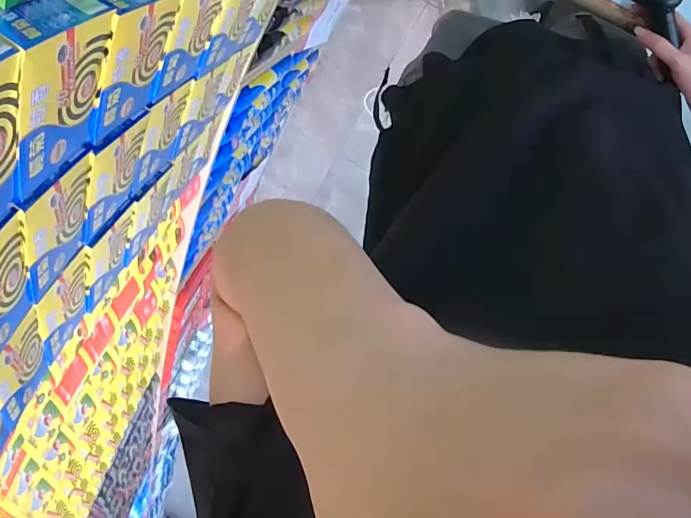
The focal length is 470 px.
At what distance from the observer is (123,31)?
13.04 inches

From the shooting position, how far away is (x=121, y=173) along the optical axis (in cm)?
49.1

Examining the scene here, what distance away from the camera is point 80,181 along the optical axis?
1.359ft

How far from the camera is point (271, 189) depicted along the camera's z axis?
179.7 centimetres

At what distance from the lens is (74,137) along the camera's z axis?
0.363 m

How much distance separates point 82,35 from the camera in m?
0.284

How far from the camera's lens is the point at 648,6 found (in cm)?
39.5

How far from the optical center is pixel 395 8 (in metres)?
1.292
